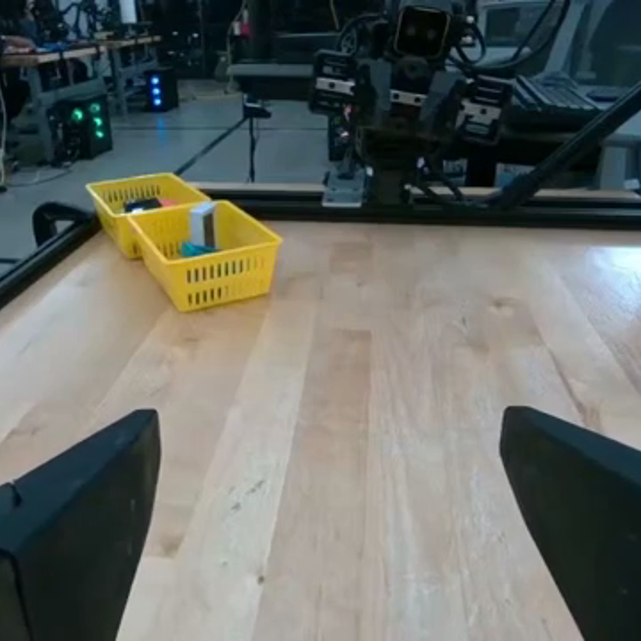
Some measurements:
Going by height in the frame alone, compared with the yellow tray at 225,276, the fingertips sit lower.
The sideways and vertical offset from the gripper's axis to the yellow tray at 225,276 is 5.7cm left and 8.0cm down.
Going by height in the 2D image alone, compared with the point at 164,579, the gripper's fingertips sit higher.
